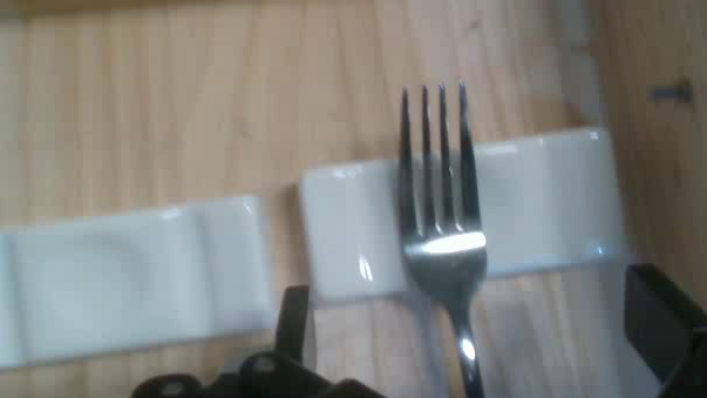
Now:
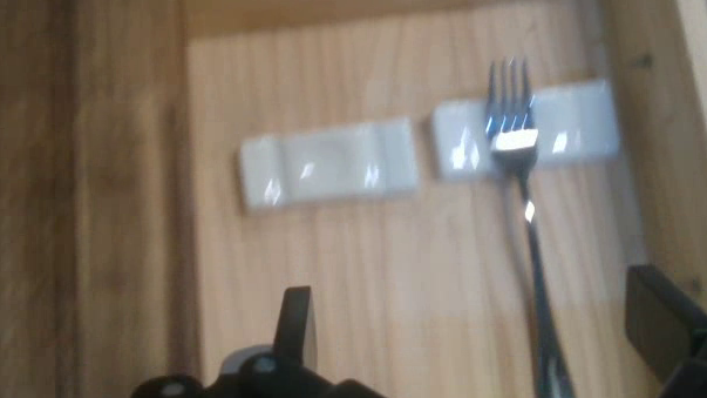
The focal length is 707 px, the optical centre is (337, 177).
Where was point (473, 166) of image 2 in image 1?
[374, 279]
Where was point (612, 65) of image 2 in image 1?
[605, 97]
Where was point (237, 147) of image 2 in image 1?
out of view
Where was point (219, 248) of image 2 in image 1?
out of view
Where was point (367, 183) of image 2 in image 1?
[176, 315]
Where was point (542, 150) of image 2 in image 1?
[493, 252]
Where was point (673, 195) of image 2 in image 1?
out of view
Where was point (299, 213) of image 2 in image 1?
[57, 367]
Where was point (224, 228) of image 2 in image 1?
out of view
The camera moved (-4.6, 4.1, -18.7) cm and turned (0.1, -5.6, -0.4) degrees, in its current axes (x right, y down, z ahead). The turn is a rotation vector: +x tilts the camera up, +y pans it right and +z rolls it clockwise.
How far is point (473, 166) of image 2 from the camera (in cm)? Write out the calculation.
Match in image 1: (374, 279)
Lens distortion: small
With the camera's turn undone = (374, 279) rotated by (-0.1, 5.6, 0.4) degrees = (443, 282)
Shift in y = 282 - 166 = 116 px
Pixels from centre = 282 - 177 = 105 px
Depth = (focal length * move down - pixels from centre * move ahead) / shift = (707 * 4.1 - 105 * (-18.7)) / 116 = (2898.7 - (-1963.5)) / 116 = 4862.2 / 116 = 41.9 cm
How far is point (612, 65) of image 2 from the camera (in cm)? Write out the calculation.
Match in image 1: (605, 97)
Lens distortion: small
With the camera's turn undone = (605, 97) rotated by (-0.1, 5.6, 0.4) degrees = (688, 97)
Shift in x = 688 - 612 = 76 px
Pixels from centre = 688 - 337 = 351 px
Depth = (focal length * move right - pixels from centre * move ahead) / shift = (707 * (-4.6) - 351 * (-18.7)) / 76 = (-3252.2 - (-6563.7)) / 76 = 3311.5 / 76 = 43.6 cm
